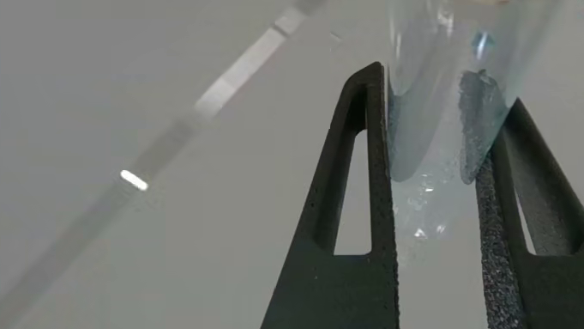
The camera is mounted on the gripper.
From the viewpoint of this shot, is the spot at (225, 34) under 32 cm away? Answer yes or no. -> No
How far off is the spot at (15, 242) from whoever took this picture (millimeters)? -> 470 mm
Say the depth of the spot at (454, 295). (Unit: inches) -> 19.2 in
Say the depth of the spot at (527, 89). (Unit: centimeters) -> 42.7 cm
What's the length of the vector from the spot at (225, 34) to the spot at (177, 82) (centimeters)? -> 5.1 cm
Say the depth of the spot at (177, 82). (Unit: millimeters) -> 425 mm
